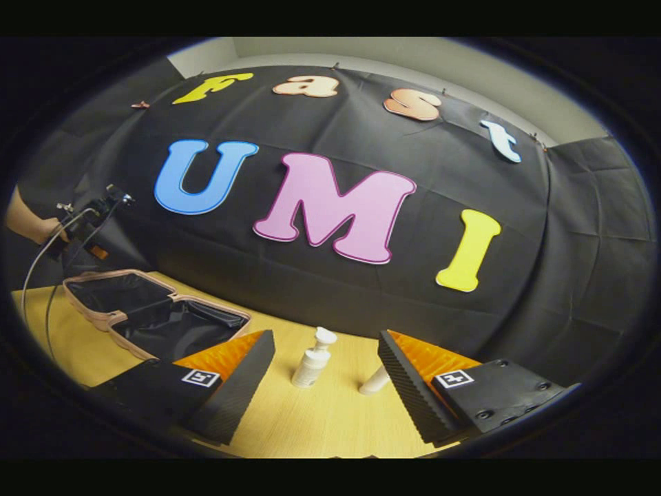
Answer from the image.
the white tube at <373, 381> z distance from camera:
13 in
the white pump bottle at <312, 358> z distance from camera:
12 in
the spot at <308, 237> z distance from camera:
21 in
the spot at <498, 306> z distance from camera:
22 in
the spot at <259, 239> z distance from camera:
21 in
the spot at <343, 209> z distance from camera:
20 in
